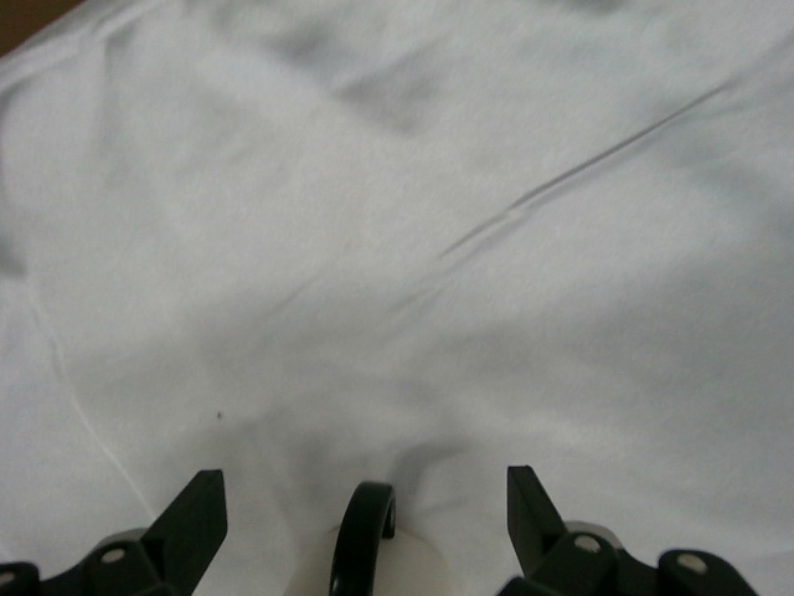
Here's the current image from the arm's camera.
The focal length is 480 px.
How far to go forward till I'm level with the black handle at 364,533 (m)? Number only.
0.007

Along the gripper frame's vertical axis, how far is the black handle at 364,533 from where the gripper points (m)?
0.026 down

